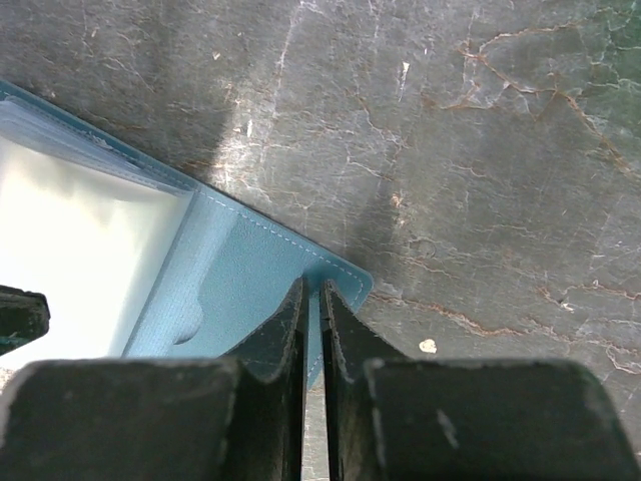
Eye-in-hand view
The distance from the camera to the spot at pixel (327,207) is 5.8 inches.
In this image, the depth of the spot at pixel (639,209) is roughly 5.5 inches.
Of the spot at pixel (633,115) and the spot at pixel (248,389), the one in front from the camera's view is the spot at pixel (248,389).
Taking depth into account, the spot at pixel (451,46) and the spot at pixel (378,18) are 1.0 inches apart.
